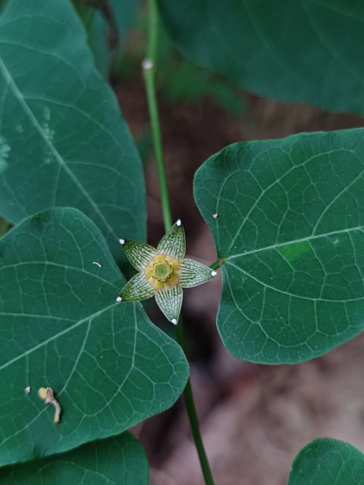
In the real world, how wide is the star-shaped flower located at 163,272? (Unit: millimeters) I'd put it at 15 mm.
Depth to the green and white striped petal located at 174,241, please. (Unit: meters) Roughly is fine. Somewhere near 0.10 m.
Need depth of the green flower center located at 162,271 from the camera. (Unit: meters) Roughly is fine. 0.10 m from the camera.
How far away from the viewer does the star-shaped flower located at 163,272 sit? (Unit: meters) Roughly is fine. Somewhere near 0.10 m.
